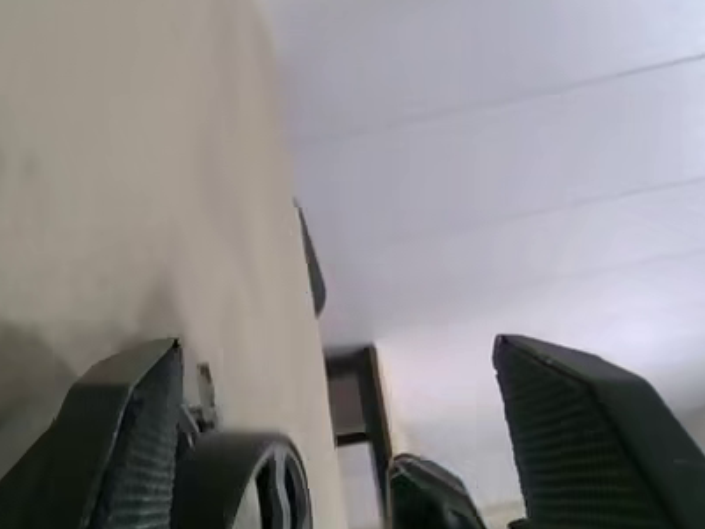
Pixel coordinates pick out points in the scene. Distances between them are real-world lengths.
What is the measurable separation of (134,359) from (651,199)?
106.1 cm

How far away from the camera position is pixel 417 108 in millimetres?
880

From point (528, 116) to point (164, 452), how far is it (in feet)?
2.89

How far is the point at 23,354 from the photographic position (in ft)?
0.49

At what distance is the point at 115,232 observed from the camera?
0.752ft

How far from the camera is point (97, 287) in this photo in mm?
202

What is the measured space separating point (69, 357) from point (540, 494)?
0.13m

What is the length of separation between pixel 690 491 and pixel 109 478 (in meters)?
0.06

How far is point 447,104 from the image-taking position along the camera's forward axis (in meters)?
0.88

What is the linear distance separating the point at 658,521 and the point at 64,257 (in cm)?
15.8

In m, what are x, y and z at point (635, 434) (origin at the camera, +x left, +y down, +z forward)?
(-0.029, 0.018, 0.073)

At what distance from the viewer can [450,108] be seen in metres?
0.89

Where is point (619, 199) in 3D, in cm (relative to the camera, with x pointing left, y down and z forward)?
(-37.8, -9.2, 103.3)

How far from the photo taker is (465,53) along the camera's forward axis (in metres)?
0.84

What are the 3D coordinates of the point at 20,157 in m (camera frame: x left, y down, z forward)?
(0.083, -0.027, 0.166)

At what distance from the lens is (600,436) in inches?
3.00

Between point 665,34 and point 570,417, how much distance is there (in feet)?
2.96

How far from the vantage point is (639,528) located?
0.07 meters
